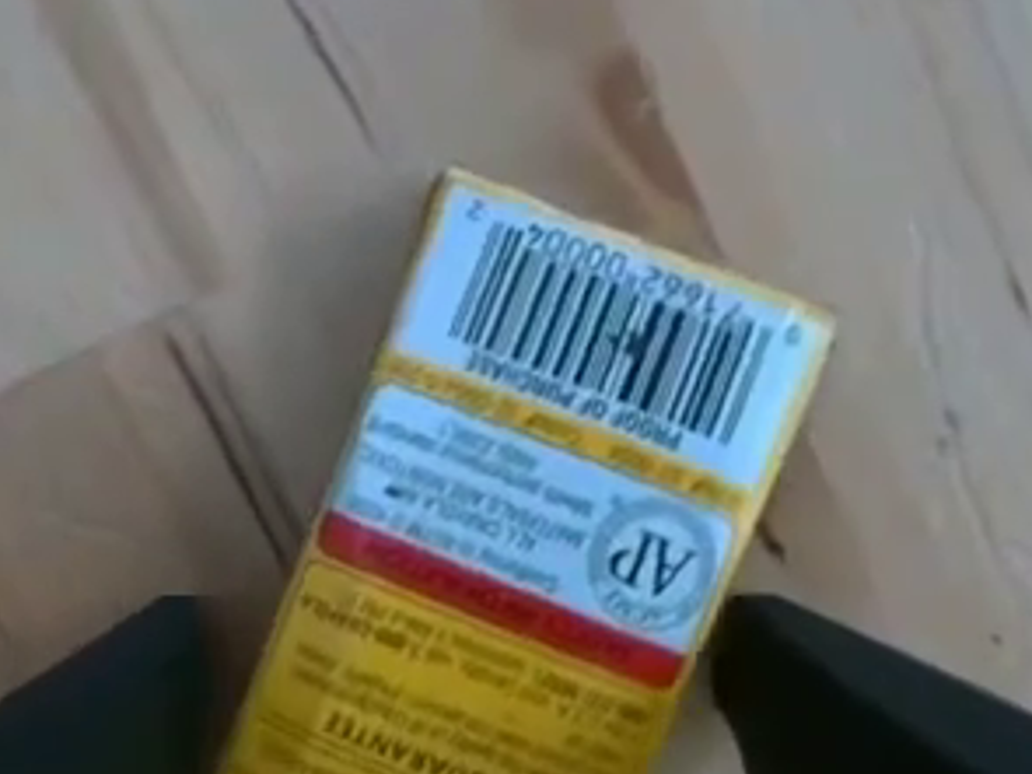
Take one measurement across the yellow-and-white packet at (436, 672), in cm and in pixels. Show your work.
Physical span ~ 3.0 cm
Endpoints: (278, 612), (657, 757)
Span in the image = sqrt((657 - 278)**2 + (757 - 612)**2) = 406 px
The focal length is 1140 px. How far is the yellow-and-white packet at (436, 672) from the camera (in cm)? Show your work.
Distance from the camera = focal length * physical span / span in the image = 1140 * 3.0 / 406 = 8.4 cm
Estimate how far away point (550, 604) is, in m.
0.083
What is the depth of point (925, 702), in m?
0.080
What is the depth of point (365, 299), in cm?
9.5
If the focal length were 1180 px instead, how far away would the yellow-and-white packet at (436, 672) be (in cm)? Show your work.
Distance from the camera = focal length * physical span / span in the image = 1180 * 3.0 / 406 = 8.7 cm
